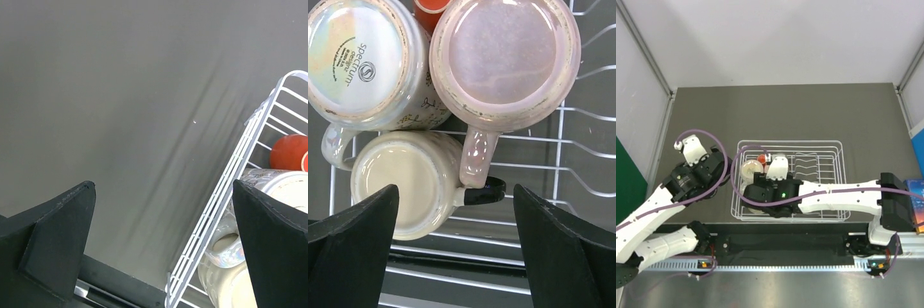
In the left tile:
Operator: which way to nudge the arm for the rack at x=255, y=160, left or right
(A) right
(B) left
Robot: (A)
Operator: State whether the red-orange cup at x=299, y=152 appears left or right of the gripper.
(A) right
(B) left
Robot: (A)
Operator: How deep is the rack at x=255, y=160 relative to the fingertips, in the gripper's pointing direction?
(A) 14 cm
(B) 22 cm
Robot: (A)
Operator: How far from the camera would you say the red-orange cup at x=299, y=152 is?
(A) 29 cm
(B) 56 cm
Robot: (A)
